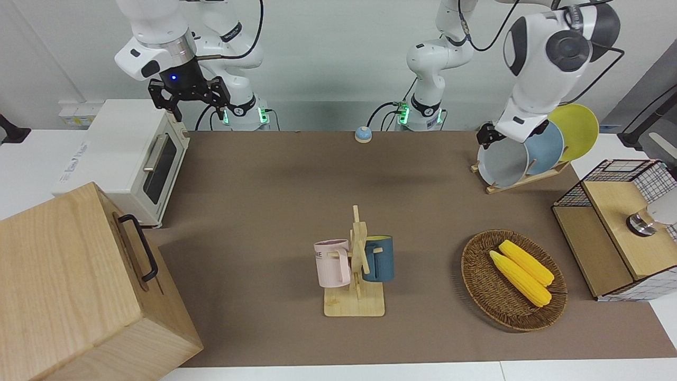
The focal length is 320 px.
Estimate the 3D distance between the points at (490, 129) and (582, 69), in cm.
24.0
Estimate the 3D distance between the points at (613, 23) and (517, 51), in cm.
15.7
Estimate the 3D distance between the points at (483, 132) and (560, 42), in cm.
27.4
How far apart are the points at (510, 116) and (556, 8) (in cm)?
25.6
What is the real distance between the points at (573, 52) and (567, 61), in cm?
1.8
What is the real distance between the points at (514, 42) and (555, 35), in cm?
7.8
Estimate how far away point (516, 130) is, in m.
0.659
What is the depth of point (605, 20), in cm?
56.9
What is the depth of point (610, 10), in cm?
57.0
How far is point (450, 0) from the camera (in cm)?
99.5
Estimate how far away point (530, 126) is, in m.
0.652
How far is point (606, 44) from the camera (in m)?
0.581
